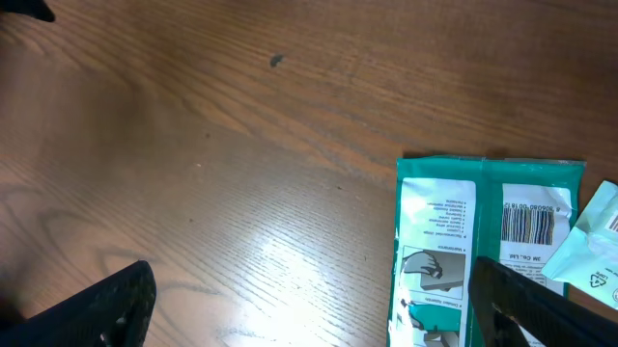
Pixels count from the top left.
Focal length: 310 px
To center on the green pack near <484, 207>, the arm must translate right.
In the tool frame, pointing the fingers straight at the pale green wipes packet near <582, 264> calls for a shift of 20.7 centimeters to the right and 8.9 centimeters down.
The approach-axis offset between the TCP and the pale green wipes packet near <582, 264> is 11.3 centimeters.
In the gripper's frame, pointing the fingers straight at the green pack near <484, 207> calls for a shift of 14.6 centimeters to the right and 6.3 centimeters down.
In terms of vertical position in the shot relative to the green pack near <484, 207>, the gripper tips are further down.
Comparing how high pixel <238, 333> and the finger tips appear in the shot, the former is lower.
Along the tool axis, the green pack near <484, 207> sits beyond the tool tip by 15.2 centimeters.
